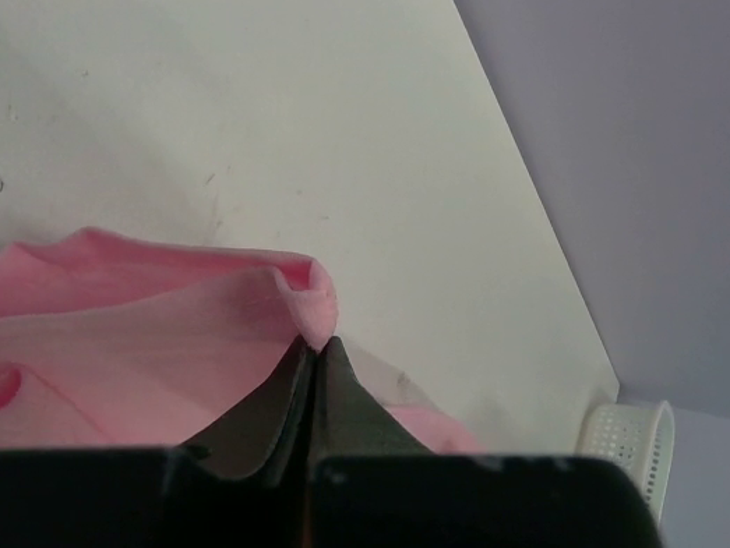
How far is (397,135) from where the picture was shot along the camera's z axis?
0.369 m

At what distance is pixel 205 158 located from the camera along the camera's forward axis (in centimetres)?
25.4

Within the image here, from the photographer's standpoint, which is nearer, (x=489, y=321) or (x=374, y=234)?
(x=374, y=234)

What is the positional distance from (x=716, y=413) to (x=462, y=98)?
29.47 inches

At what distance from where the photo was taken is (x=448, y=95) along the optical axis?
41.5 cm

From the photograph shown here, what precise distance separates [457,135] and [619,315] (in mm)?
434

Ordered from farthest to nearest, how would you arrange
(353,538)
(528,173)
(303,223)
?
1. (528,173)
2. (303,223)
3. (353,538)

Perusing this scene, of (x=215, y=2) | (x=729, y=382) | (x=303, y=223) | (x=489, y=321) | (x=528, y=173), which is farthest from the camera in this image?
(x=729, y=382)

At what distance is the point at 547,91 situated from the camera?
1.519 feet

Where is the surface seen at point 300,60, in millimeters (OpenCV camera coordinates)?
(-35, -115, 296)

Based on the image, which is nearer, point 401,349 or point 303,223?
point 303,223

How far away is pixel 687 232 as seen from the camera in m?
0.544

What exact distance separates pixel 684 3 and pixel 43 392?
1.383 ft

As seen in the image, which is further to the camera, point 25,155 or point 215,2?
point 215,2

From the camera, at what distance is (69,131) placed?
20.4cm

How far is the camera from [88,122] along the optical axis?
0.210 metres

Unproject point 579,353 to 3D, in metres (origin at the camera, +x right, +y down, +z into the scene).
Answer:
(0.283, 0.105, 0.732)

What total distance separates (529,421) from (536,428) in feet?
0.083

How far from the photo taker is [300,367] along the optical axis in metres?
0.114

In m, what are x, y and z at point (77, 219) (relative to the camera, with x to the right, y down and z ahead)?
(-0.113, -0.021, 0.210)

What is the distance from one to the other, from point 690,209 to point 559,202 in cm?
11.8

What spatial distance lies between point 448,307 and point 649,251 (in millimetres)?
282

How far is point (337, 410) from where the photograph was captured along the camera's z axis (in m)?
0.091
